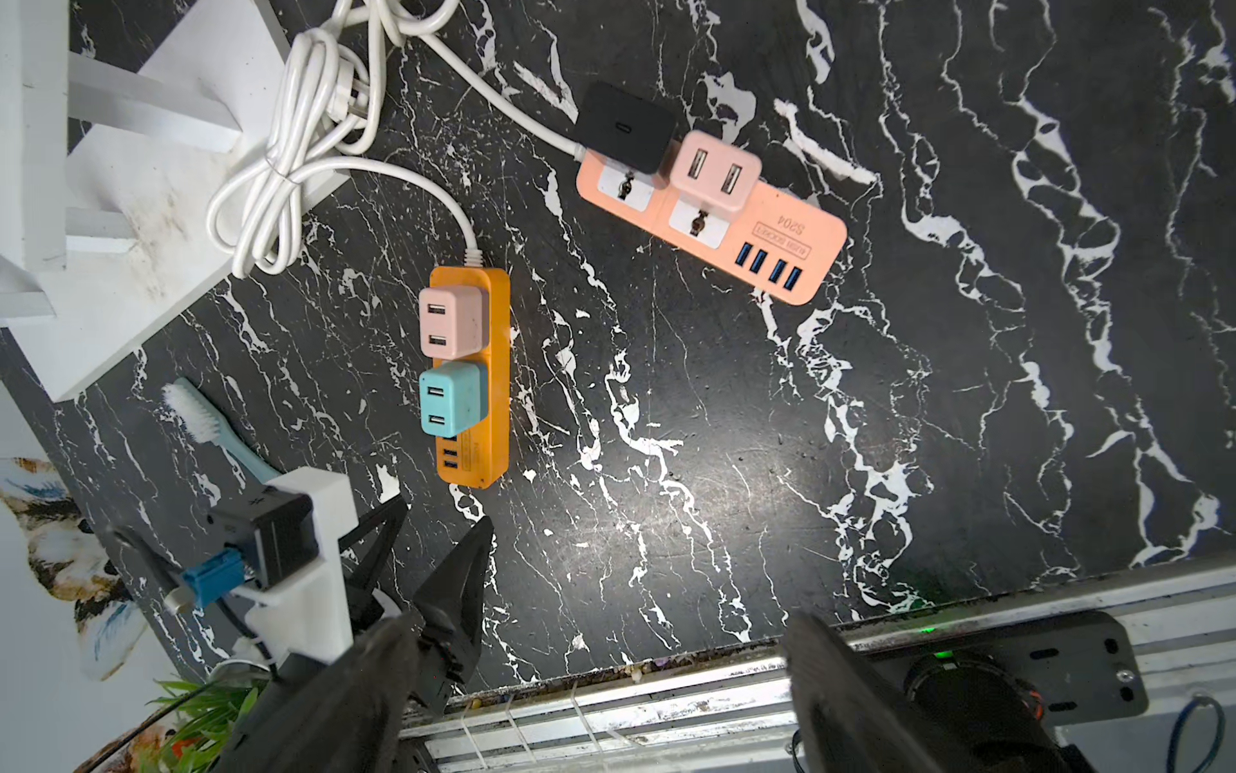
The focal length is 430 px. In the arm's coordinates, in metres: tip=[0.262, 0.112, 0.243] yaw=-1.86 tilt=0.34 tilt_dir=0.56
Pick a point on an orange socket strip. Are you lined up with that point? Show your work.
Orange socket strip: at (478, 449)
Where the gripper would land: (686, 388)
Offset right in the image ≈ -0.153 m
Offset up in the image ≈ -0.049 m
Image right, in the arm's axes = (cos(yaw), sin(yaw)) = (cos(-1.86), sin(-1.86)) = (-0.285, -0.958)
Image up, in the arm's axes = (-sin(yaw), cos(yaw)) = (0.958, -0.285)
Move = offset right × image right + offset up × image up = -0.153 × (-0.285, -0.958) + (-0.049) × (0.958, -0.285) = (-0.003, 0.161) m
Goal = tip + move = (0.262, 0.112) + (-0.003, 0.161) = (0.259, 0.273) m
Distance to move = √((-0.003)² + 0.161²) = 0.161 m
Lined up (within 0.02 m)? 0.161 ≥ 0.02, so no
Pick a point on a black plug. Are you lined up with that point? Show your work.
Black plug: at (624, 127)
Where the gripper would land: (686, 388)
Offset right in the image ≈ -0.032 m
Offset up in the image ≈ 0.139 m
Image right, in the arm's axes = (cos(yaw), sin(yaw)) = (cos(-1.86), sin(-1.86)) = (-0.285, -0.958)
Image up, in the arm's axes = (-sin(yaw), cos(yaw)) = (0.958, -0.285)
Move = offset right × image right + offset up × image up = -0.032 × (-0.285, -0.958) + 0.139 × (0.958, -0.285) = (0.142, -0.009) m
Goal = tip + move = (0.262, 0.112) + (0.142, -0.009) = (0.404, 0.103) m
Distance to move = √(0.142² + (-0.009)²) = 0.142 m
Lined up (within 0.02 m)? 0.142 ≥ 0.02, so no
